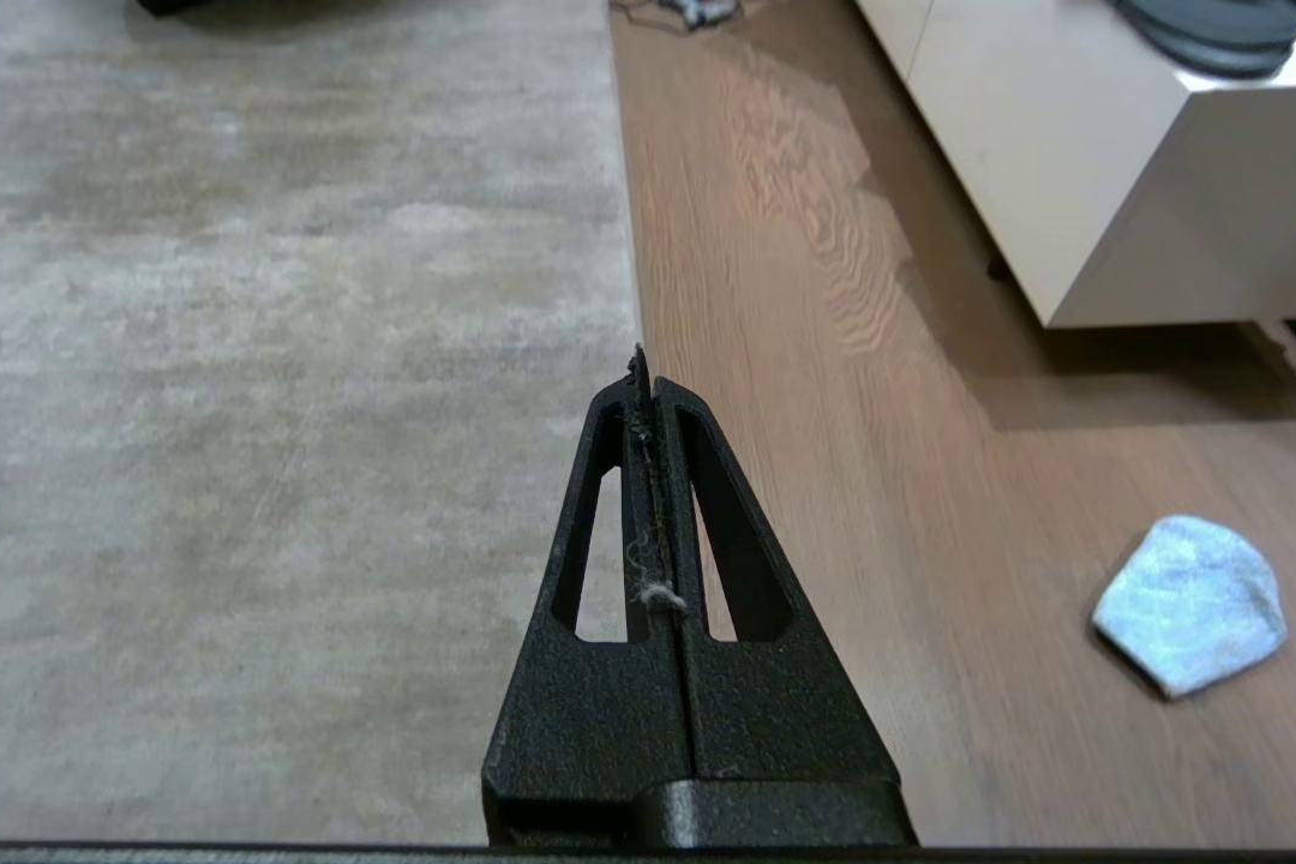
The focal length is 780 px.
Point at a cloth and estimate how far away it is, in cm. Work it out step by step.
Pixel: (1192, 604)
Opposite edges: (1138, 669), (1253, 546)
Apparent size = √((1253 − 1138)² + (669 − 546)²) = 168 px
Real size ≈ 17.0 cm
Depth = focal length × real size ÷ apparent size = 780 × 17.0 ÷ 168 = 78.9 cm
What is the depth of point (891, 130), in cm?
135.6
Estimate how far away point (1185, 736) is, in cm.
72.0
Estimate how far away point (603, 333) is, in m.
1.054
